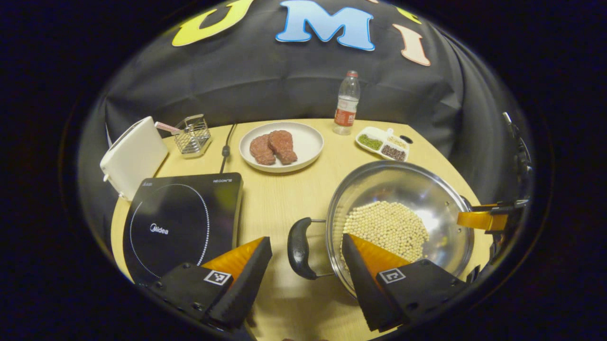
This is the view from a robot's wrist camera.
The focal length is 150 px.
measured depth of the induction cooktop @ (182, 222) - 0.164m
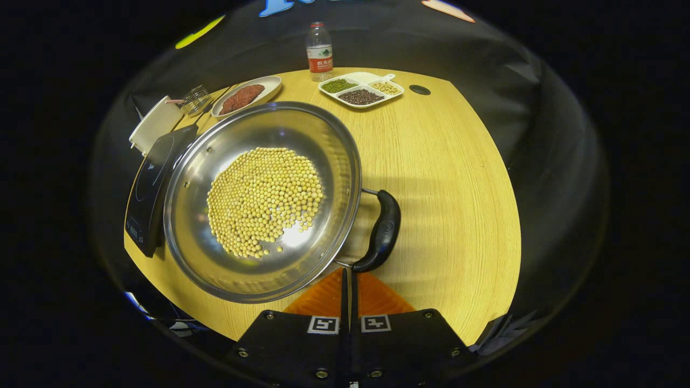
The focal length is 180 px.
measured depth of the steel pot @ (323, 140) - 0.199m
